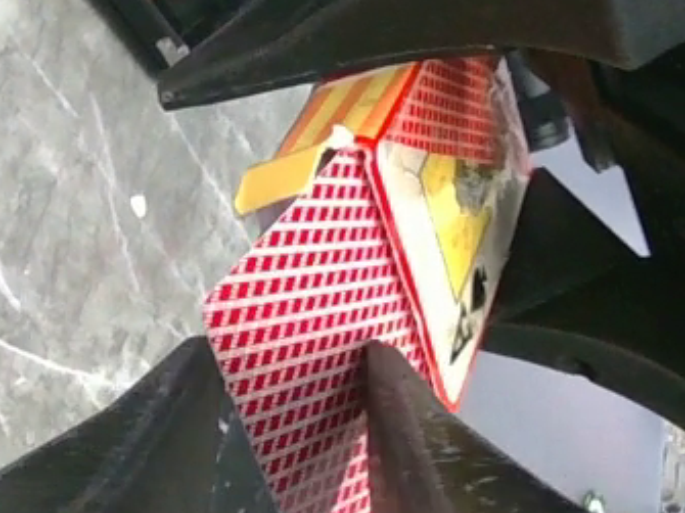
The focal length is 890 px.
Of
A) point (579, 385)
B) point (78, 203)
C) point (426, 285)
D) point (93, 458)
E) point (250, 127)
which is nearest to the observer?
point (93, 458)

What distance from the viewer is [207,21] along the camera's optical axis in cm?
43.4

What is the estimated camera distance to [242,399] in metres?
0.123

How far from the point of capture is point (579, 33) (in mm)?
122

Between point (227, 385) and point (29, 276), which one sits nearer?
point (227, 385)

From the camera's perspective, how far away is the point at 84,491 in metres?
0.082

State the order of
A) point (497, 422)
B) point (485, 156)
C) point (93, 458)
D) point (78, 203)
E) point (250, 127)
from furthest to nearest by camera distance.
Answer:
point (497, 422)
point (250, 127)
point (78, 203)
point (485, 156)
point (93, 458)

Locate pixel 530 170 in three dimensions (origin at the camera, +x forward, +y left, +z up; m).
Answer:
(0.228, -0.048, 0.022)

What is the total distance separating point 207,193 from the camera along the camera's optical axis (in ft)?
1.491

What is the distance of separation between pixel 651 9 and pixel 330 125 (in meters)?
0.053

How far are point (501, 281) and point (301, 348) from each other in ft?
0.272

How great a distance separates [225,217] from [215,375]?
338mm

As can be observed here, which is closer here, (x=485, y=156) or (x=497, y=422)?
(x=485, y=156)

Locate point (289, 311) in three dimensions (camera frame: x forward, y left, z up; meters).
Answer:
(0.129, 0.008, -0.008)

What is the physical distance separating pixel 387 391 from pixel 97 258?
0.305 metres

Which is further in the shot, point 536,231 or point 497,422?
point 497,422

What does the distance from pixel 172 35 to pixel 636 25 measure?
32.6cm

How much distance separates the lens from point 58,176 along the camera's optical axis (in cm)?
38.9

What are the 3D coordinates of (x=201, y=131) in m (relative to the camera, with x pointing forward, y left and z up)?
(0.459, 0.074, 0.065)

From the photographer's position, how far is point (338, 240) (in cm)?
13.6

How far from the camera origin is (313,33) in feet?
0.532

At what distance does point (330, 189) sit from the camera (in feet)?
0.438

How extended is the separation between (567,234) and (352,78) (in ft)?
0.237
